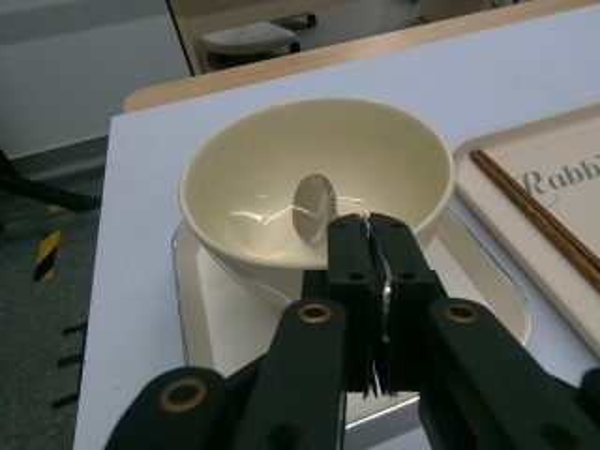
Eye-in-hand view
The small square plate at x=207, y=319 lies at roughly 21.1 cm from the camera.
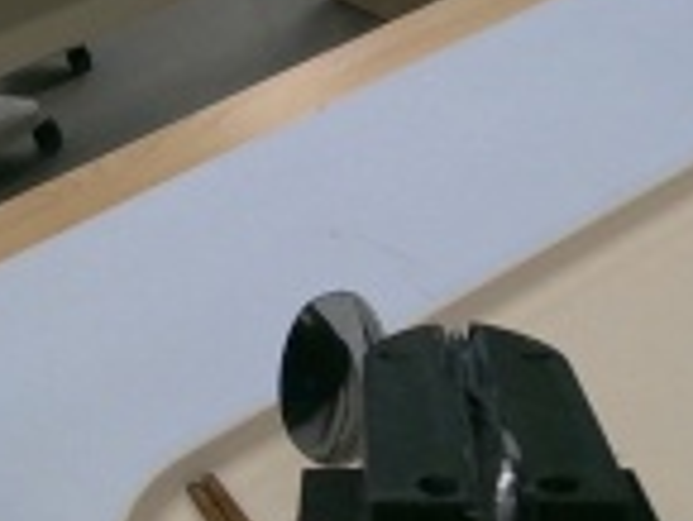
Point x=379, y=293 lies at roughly 36.7 cm from the camera.
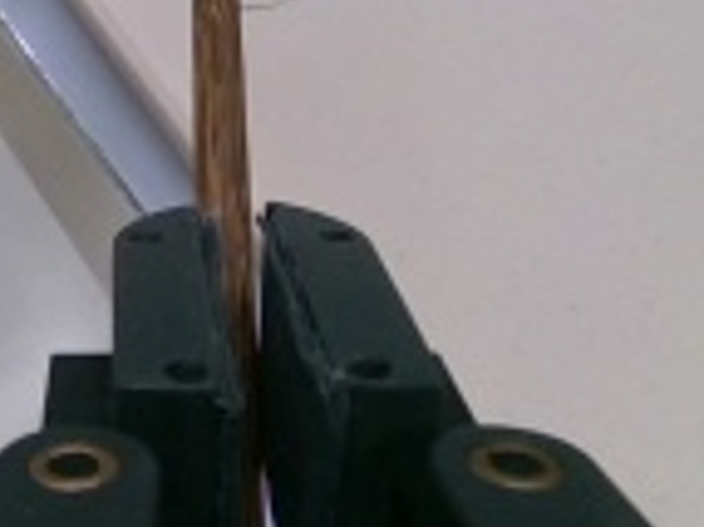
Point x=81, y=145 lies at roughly 18.1 cm from the camera.
